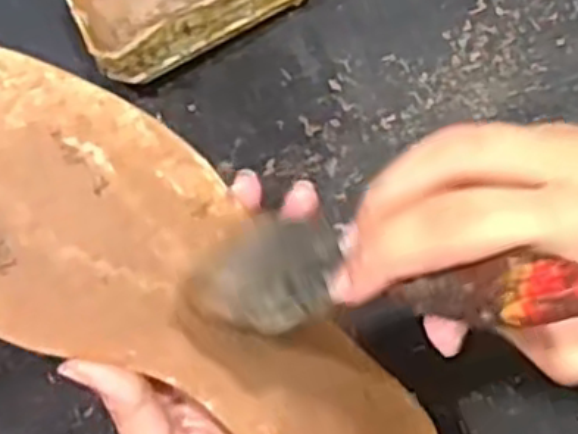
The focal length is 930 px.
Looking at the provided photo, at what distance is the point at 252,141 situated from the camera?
1.743 ft

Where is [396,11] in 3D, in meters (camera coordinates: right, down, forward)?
(0.062, -0.118, 0.520)

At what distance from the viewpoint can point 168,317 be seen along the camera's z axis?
34.3cm

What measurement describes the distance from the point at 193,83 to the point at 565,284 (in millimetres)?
351

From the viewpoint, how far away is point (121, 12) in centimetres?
52.0

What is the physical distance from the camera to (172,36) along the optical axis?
1.600ft

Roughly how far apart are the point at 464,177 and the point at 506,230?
0.064 ft

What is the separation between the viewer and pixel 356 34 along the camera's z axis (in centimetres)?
52.2

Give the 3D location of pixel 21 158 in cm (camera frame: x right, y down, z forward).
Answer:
(-9.1, -2.1, 33.5)

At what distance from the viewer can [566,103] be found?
0.499 metres

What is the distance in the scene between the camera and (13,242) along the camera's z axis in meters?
0.333

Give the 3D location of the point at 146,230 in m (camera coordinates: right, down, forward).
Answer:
(-0.049, 0.004, 0.341)

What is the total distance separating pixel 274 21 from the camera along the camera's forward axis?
0.525m

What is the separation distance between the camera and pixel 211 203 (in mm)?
349
